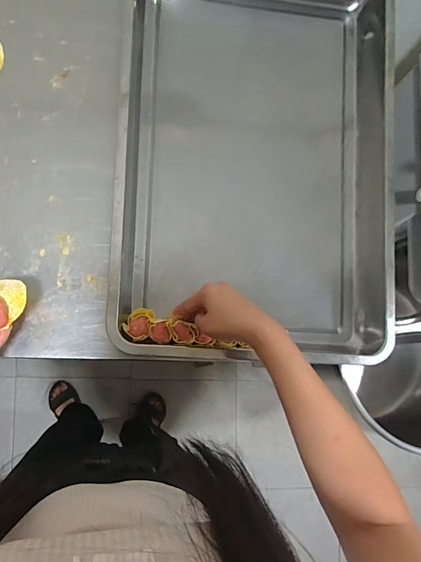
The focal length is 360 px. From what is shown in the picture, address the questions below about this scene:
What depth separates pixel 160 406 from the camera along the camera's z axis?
1183 mm

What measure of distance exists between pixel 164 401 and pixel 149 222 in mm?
864

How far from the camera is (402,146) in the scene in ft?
2.45

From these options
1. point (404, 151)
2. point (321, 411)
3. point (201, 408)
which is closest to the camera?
point (321, 411)

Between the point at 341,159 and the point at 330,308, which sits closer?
the point at 330,308

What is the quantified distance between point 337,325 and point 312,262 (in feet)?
0.33

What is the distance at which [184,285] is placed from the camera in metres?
0.51

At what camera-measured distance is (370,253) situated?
0.56 metres

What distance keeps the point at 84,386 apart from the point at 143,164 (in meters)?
0.90

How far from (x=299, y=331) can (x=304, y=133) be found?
0.30 m

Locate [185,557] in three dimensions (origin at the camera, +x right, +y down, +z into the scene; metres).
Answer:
(-0.012, 0.142, 0.161)

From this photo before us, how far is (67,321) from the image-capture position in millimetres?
466

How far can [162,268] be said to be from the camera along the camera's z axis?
0.51 meters

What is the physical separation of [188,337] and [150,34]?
45.1 centimetres

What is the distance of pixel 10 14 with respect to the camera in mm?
548

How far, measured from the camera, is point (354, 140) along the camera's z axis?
62.7 centimetres

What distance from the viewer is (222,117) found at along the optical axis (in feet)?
1.93

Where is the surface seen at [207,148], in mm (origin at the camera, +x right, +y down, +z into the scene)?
(-10, -186, 569)

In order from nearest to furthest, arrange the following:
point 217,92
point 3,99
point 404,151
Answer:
point 3,99 < point 217,92 < point 404,151

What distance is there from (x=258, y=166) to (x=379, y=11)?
30.3 cm

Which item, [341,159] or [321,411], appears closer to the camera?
[321,411]

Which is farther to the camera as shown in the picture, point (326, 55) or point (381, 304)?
point (326, 55)

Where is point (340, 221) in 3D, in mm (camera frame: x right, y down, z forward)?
(188, -80, 588)
